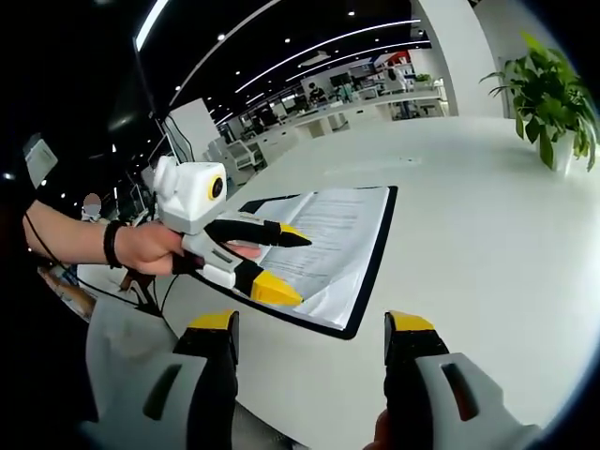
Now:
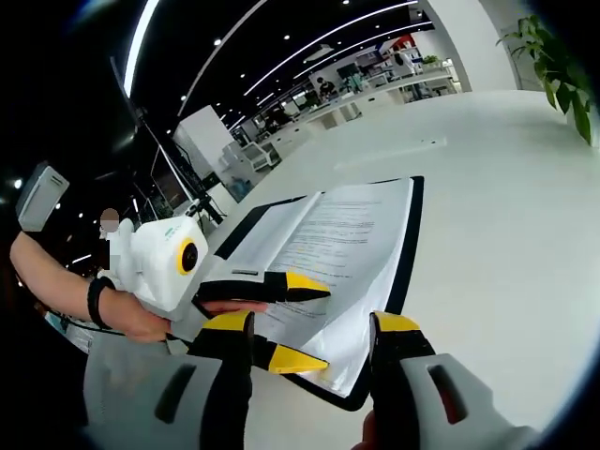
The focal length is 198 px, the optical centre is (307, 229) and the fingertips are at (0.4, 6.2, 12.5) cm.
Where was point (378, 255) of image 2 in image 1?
[359, 240]
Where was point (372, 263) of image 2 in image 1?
[355, 244]
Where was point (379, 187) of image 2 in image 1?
[361, 191]
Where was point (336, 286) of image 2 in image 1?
[327, 256]
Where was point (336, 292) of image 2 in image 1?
[326, 260]
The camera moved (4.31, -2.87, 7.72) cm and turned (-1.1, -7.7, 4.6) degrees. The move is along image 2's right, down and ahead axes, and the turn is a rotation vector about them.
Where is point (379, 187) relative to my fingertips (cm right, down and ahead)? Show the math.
In image 1: (361, 191)
Lens distortion: too large to triangulate
Depth: about 30.4 cm
Right of the camera: about 11.7 cm
Down from the camera: about -6.9 cm
From the fingertips = (right, down, depth) - fingertips = (11.7, -6.9, 30.4) - (0.4, 6.2, 12.5) = (11.3, -13.1, 17.9) cm
Is that point where the fingertips would close? no
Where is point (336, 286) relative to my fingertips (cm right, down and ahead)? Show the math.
In image 1: (327, 256)
Lens distortion: small
Corrected for the turn = (327, 256) rotated by (1.1, 7.7, -4.6) degrees = (356, 250)
Parallax in y = 250 - 286 = -36 px
Pixels from centre = 250 - 229 = 21 px
Depth = (focal length * move down - pixels from centre * move ahead) / parallax = (198 * (-2.87) - 21 * 7.72) / (-36) = (-568.26 - 162.12) / (-36) = -730.38 / (-36) = 20.3 cm
Right of the camera: about 3.0 cm
Down from the camera: about 6.1 cm
From the fingertips = (right, down, depth) - fingertips = (3.0, 6.1, 20.3) - (0.4, 6.2, 12.5) = (2.6, -0.1, 7.8) cm
Is that point where the fingertips would close? no
